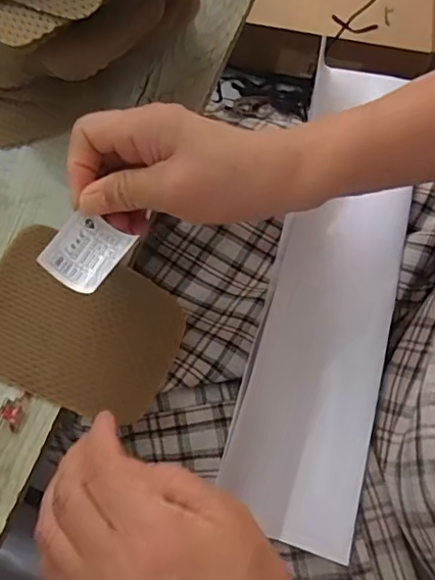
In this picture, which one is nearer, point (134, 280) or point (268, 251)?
point (134, 280)

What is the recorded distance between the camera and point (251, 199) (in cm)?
29.5

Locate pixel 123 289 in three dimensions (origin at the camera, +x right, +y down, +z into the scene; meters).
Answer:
(-0.061, -0.002, 0.367)

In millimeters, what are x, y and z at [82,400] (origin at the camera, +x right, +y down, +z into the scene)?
(-81, 64, 347)

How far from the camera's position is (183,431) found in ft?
1.206

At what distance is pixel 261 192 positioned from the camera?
294mm

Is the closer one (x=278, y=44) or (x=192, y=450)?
(x=192, y=450)

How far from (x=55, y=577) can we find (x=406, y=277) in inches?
10.77

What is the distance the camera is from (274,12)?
0.961m

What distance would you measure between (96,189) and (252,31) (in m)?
0.787

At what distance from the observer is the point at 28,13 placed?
0.308 m

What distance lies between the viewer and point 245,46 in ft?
3.269

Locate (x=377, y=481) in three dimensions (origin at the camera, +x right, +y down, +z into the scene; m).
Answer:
(0.092, 0.110, 0.361)

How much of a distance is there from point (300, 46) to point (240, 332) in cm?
75.8

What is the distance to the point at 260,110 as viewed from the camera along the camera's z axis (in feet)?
3.374

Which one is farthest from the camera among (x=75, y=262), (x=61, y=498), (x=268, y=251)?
(x=268, y=251)

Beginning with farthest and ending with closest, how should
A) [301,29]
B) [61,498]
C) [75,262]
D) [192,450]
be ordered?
[301,29]
[192,450]
[75,262]
[61,498]

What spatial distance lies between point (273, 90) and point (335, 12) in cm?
16.5

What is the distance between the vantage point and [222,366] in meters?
0.376

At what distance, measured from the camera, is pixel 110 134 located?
29.2 centimetres

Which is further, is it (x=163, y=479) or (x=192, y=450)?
(x=192, y=450)

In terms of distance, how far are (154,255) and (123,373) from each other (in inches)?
3.95

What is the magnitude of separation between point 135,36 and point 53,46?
4.9 cm
